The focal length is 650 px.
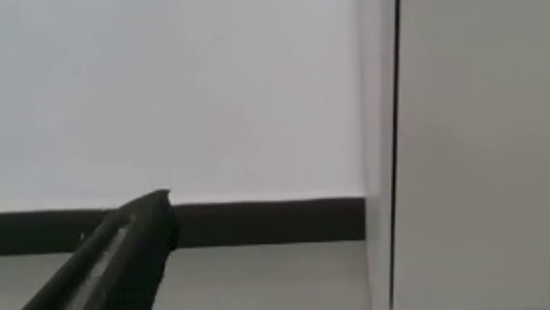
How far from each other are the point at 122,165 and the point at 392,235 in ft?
1.290

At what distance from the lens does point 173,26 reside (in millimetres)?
699

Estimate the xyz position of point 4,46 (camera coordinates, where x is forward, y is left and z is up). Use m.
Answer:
(0.721, 0.272, 0.107)

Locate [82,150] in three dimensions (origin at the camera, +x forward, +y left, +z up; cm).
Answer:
(78.2, 21.8, 0.3)

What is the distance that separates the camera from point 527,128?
0.449 meters

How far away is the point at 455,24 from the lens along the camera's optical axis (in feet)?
1.337

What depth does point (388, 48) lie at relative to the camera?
16.40 inches

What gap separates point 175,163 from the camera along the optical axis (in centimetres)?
78.7

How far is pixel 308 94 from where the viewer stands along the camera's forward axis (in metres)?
0.731

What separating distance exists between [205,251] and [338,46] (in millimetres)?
317

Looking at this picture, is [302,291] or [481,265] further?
[302,291]

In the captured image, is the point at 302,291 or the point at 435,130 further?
the point at 302,291

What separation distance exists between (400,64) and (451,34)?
38mm

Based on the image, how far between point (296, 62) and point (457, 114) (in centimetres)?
29.4

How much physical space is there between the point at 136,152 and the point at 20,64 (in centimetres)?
14.6

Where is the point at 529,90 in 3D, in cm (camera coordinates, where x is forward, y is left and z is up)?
(43.2, -17.3, 4.5)

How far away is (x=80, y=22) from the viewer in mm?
703

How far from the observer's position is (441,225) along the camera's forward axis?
0.503 meters

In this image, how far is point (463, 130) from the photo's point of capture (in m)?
0.451

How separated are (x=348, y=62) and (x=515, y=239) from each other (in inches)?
11.15
